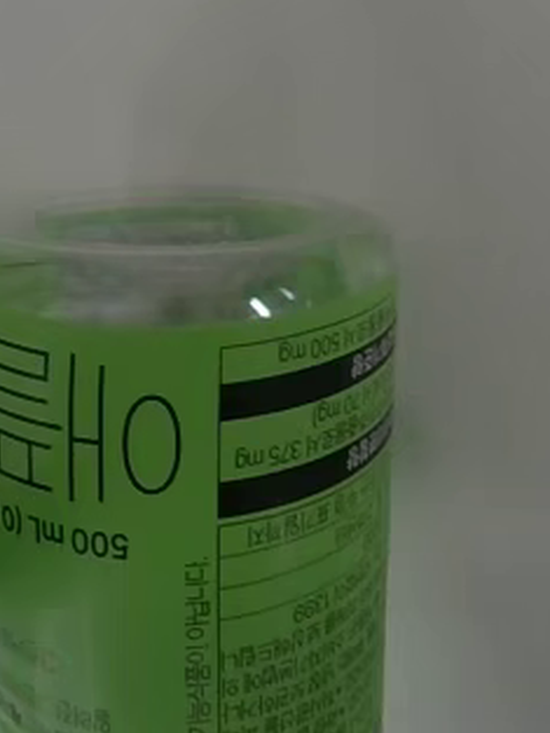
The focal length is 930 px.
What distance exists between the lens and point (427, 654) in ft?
0.614

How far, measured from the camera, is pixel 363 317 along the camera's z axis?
117 mm

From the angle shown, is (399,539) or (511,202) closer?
(511,202)

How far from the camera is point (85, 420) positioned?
0.356ft

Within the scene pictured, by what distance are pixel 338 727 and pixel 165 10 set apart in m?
0.116

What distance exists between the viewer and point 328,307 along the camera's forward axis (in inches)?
4.37

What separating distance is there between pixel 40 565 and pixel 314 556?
0.111 feet

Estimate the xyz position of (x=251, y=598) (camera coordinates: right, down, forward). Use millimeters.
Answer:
(-3, 28, 117)

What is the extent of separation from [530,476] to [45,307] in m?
0.102

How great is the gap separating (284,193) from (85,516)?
2.85 inches

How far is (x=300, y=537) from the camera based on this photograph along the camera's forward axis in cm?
11.8

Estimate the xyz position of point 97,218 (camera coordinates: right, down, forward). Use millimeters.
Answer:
(-32, -27, 164)

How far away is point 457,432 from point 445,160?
0.164ft

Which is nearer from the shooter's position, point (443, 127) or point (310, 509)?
point (310, 509)

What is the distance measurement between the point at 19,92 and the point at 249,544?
3.69 inches

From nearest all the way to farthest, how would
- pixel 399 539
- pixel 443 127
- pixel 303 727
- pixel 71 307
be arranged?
pixel 71 307 → pixel 303 727 → pixel 443 127 → pixel 399 539

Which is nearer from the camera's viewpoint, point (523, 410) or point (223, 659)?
point (223, 659)

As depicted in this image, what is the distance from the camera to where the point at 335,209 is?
161 millimetres

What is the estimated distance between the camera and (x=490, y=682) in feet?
0.616

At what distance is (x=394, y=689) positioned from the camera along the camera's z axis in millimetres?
190

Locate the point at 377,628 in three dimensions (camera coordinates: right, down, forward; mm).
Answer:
(15, 38, 141)

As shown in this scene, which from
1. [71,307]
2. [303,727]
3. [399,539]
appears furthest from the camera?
[399,539]

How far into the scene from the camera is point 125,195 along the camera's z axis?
0.164 m
